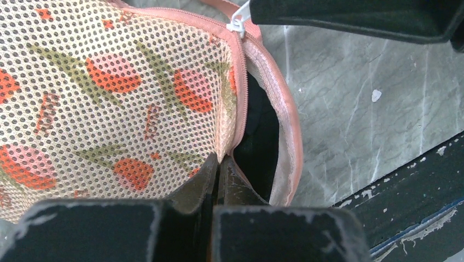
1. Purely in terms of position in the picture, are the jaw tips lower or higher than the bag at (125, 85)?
Lower
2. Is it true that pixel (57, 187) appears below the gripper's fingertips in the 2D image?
Yes
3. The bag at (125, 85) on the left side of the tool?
Yes
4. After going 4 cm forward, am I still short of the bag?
No
